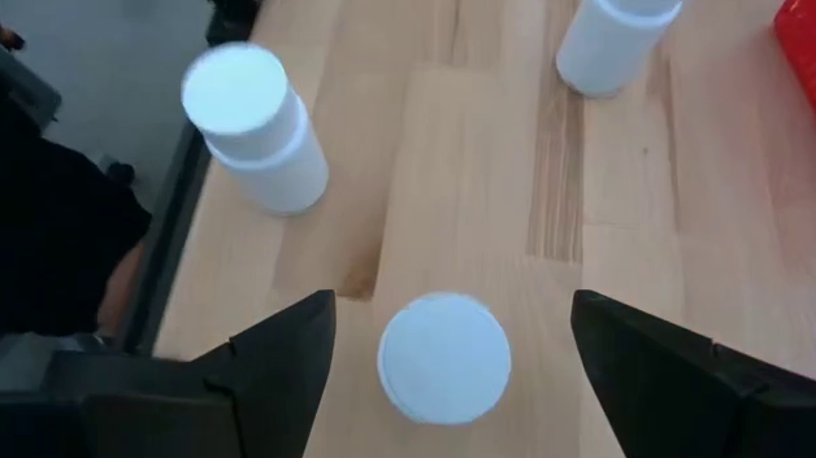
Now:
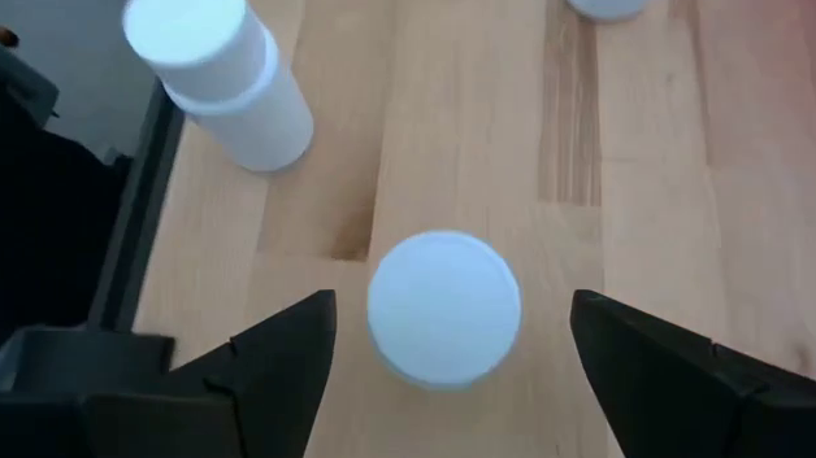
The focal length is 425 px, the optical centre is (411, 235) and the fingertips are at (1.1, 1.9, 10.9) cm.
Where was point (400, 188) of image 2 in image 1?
[404, 237]
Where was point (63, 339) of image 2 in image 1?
[88, 360]
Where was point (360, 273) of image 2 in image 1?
[366, 312]
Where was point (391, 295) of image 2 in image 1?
[401, 342]
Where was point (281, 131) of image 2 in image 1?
[301, 183]
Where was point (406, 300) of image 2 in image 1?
[418, 351]
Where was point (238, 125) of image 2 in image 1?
[267, 178]
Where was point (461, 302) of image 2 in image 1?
[463, 355]
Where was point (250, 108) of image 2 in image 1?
[279, 166]
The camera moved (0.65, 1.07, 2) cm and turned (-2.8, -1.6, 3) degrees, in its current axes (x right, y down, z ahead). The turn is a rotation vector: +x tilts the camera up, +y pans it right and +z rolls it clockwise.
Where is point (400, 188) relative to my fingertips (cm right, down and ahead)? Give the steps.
Match in image 1: (404, 237)
Lens distortion: small
Without the rotation = (404, 237) rotated by (2.8, 1.6, -3) degrees = (415, 216)
Disparity in y = 216 - 188 = 28 px
Pixels from centre = 216 - 235 = -19 px
Depth = (focal length * move down - pixels from centre * move ahead) / disparity = (425 * 1.07 - (-19) * 2) / 28 = (454.75 - (-38)) / 28 = 492.75 / 28 = 17.6 cm
Right of the camera = (x - centre x) * depth / focal length = (400 - 411) * 17.6 / 425 = -0.5 cm
Down from the camera = (y - centre y) * depth / focal length = (188 - 235) * 17.6 / 425 = -1.9 cm
Offset = (right, down, depth) - fingertips = (-0.5, -1.9, 17.6) - (1.1, 1.9, 10.9) = (-1.6, -3.8, 6.7) cm
Between the fingers? no
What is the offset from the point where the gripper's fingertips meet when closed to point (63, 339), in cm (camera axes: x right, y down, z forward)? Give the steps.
Match in image 1: (88, 360)
Lens distortion: small
Without the rotation = (88, 360) rotated by (2.8, 1.6, -3) degrees = (117, 351)
Disparity in x = 117 - 63 = 54 px
Pixels from centre = 117 - 411 = -294 px
Depth = (focal length * move right - pixels from centre * move ahead) / disparity = (425 * 0.65 - (-294) * 2) / 54 = (276.25 - (-588)) / 54 = 864.25 / 54 = 16.0 cm
Right of the camera: about -13.4 cm
Down from the camera: about 4.0 cm
Offset = (right, down, depth) - fingertips = (-13.4, 4.0, 16.0) - (1.1, 1.9, 10.9) = (-14.5, 2.1, 5.1) cm
Between the fingers? no
